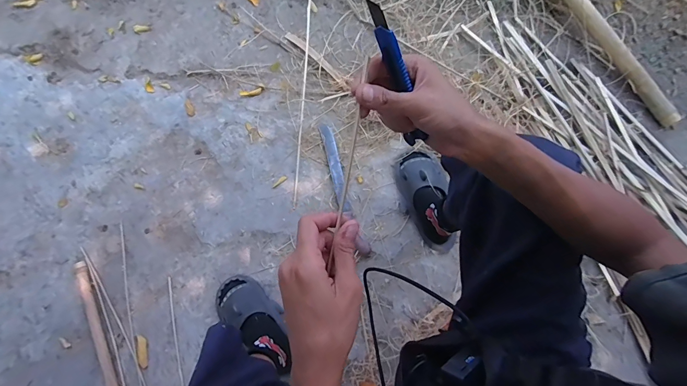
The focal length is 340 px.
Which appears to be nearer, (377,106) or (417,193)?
(377,106)

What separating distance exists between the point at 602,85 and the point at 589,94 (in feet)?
0.162

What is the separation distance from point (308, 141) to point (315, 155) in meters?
0.053

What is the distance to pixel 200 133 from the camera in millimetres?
1062

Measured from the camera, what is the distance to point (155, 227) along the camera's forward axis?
99.4cm

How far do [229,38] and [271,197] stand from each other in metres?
0.564

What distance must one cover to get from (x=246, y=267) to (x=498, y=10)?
1.151 meters

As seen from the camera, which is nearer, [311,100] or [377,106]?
[377,106]

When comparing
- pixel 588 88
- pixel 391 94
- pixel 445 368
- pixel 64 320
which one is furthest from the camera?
pixel 588 88

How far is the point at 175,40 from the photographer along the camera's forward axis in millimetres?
1134

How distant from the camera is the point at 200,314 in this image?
0.936m

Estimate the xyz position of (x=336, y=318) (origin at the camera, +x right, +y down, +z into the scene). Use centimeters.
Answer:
(-0.6, 10.9, 29.6)

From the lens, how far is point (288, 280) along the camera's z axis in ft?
1.005

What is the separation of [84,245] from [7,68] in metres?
0.688

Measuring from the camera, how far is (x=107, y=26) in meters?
1.144

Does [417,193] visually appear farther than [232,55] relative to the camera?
No

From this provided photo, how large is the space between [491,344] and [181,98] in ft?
3.561

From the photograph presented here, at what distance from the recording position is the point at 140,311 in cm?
93.7

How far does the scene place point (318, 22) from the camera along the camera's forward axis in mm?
1132

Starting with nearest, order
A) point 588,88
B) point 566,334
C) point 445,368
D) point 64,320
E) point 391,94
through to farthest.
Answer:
1. point 391,94
2. point 445,368
3. point 566,334
4. point 64,320
5. point 588,88

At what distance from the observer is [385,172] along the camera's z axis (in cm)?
101.9

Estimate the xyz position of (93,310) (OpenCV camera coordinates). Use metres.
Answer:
(-0.673, 0.316, 0.923)

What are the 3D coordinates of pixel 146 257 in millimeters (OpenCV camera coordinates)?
(-560, 185, 975)
